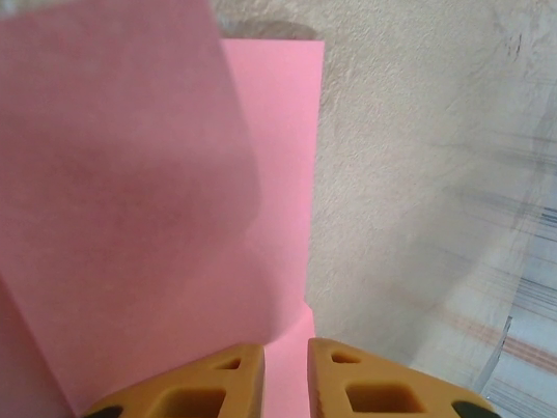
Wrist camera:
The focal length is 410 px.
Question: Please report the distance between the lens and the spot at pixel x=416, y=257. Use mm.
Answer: 172 mm.

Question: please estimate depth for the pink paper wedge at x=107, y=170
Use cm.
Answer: About 5.6 cm from the camera.

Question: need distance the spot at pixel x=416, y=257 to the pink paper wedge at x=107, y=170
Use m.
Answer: Just about 0.145 m.

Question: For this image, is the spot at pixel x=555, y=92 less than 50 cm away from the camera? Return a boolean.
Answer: true

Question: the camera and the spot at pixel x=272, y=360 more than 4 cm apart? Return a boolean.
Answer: true

